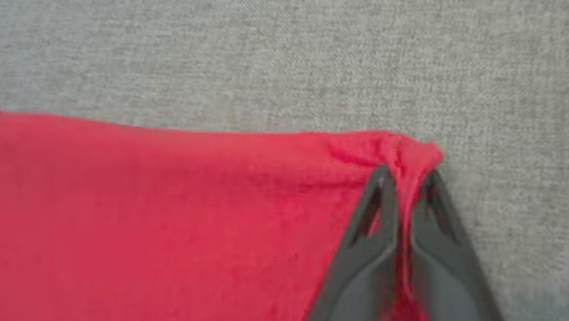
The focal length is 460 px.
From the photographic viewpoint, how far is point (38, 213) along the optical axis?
0.127 meters

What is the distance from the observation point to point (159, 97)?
12.7cm

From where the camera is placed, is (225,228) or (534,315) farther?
(225,228)

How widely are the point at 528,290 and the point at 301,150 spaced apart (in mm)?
55

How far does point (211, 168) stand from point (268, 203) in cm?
1.6

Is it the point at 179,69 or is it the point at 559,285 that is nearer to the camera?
the point at 559,285

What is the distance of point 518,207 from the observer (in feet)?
0.277

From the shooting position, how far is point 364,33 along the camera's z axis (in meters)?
0.110

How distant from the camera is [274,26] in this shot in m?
0.121

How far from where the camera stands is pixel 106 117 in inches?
5.16

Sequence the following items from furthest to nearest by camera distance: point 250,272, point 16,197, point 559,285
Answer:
point 16,197 > point 250,272 > point 559,285

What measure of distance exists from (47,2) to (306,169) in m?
0.108

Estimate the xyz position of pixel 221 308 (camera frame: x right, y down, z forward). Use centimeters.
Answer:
(-1.3, 3.1, 10.2)

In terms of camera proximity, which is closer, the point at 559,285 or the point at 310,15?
the point at 559,285

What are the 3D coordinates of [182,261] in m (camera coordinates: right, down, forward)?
(-0.022, 0.022, 0.108)

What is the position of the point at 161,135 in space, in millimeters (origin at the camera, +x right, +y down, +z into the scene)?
(-29, -6, 121)

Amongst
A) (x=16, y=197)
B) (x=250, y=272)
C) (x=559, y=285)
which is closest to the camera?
(x=559, y=285)

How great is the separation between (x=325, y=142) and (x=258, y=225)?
2.3 centimetres

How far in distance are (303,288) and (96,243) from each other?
5.2cm

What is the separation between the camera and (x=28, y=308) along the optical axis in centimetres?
11.9

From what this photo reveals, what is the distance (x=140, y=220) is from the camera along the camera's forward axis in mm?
115

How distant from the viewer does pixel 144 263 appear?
0.111m

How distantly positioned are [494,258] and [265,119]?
0.200ft
